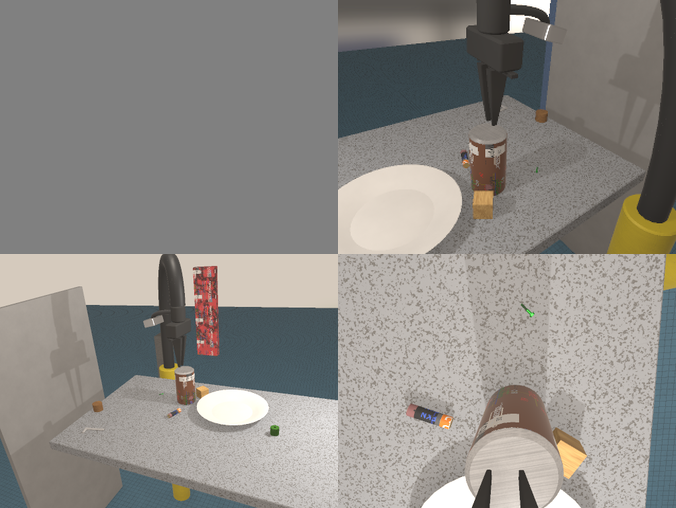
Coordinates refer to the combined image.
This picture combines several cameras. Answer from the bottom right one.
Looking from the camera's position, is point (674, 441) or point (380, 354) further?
point (674, 441)

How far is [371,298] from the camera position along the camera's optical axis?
0.851 feet

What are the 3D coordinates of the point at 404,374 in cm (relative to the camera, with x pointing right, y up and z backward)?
(-11.4, 0.7, -27.7)

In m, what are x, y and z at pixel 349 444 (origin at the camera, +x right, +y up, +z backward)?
(-0.191, -0.077, -0.300)

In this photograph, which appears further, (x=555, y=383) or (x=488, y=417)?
(x=555, y=383)

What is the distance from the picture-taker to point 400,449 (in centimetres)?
29.8

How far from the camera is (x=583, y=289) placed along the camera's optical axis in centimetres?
24.9

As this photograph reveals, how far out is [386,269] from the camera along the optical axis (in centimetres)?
25.2

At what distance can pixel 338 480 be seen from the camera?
31.2cm

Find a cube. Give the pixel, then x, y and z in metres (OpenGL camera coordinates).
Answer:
[569,451], at (0.063, -0.072, -0.254)

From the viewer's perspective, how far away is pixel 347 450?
0.990ft

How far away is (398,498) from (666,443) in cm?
108.4

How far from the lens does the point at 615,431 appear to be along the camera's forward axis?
0.281 metres

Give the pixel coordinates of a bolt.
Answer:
(528, 311)

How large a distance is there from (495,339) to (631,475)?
222 millimetres

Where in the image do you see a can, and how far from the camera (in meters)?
(514, 449), 0.157 meters

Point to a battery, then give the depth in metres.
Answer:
(429,416), 0.272 metres

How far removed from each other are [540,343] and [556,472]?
0.142 m

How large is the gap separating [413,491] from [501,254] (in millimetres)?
293

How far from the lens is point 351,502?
1.046ft
